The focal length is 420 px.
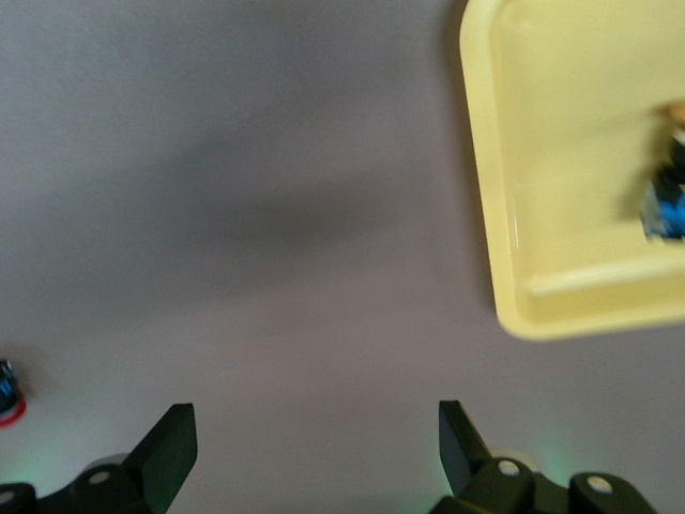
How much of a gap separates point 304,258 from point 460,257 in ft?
0.400

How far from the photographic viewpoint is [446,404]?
0.143 metres

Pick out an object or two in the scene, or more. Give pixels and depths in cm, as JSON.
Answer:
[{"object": "black-bodied button", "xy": [669, 198], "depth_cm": 24.7}]

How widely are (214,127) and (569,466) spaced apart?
540 mm

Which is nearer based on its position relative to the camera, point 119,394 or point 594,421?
point 594,421

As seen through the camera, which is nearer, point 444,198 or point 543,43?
point 543,43

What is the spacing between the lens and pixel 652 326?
1.145ft

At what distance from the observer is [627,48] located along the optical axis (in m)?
0.227

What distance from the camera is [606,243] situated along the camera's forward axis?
11.96 inches

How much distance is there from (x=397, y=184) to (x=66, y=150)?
0.232 metres

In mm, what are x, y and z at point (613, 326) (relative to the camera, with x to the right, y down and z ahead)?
(207, 52, 316)

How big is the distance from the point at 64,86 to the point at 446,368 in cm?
37.7

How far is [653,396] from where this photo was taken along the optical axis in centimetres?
40.6

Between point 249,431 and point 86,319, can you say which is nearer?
point 86,319

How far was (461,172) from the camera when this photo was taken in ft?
0.906

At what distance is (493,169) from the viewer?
0.826ft

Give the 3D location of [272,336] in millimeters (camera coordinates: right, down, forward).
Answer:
(-68, 73, 389)

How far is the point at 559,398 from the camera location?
1.370 feet
